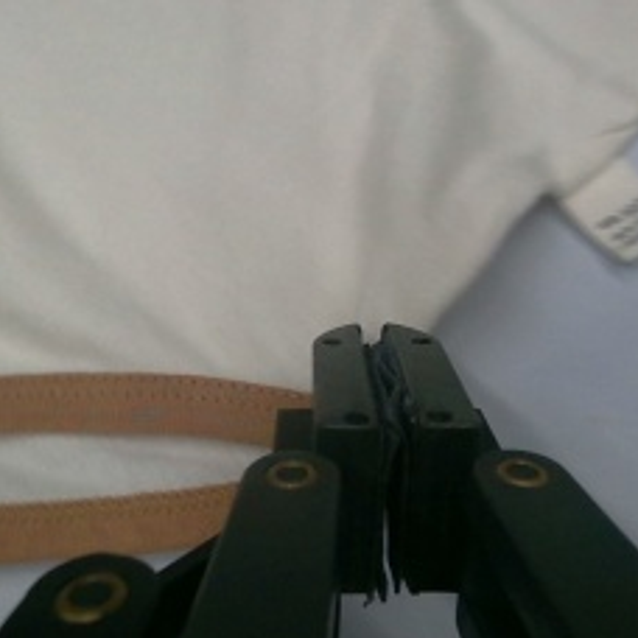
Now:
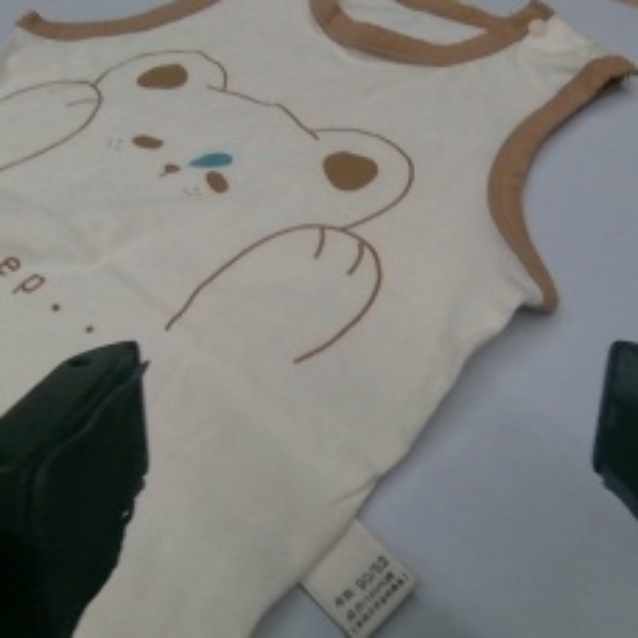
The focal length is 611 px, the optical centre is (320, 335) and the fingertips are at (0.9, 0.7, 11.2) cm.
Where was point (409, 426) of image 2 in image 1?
out of view
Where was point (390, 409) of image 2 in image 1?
out of view
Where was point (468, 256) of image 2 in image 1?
out of view
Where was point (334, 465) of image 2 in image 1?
[597, 98]
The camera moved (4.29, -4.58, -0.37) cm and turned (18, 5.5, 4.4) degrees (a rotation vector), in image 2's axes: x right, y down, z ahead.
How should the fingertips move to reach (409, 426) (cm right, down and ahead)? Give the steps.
In image 1: out of view, so can't triangulate
Depth by eye ≈ 16.4 cm
Right of the camera = (x − centre x) × depth / focal length = (409 − 320) × 16.4 / 611 = 2.4 cm
Down from the camera = (y − centre y) × depth / focal length = (426 − 335) × 16.4 / 611 = 2.4 cm
From the fingertips = (right, down, depth) − fingertips = (2.4, 2.4, 16.4) − (0.9, 0.7, 11.2) = (1.5, 1.7, 5.2) cm
Between the fingers? no
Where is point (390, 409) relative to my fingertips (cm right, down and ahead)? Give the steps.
In image 1: out of view, so can't triangulate
Depth by eye ≈ 16.7 cm
Right of the camera = (x − centre x) × depth / focal length = (390 − 320) × 16.7 / 611 = 1.9 cm
Down from the camera = (y − centre y) × depth / focal length = (409 − 335) × 16.7 / 611 = 2.0 cm
From the fingertips = (right, down, depth) − fingertips = (1.9, 2.0, 16.7) − (0.9, 0.7, 11.2) = (1.0, 1.3, 5.5) cm
Between the fingers? no
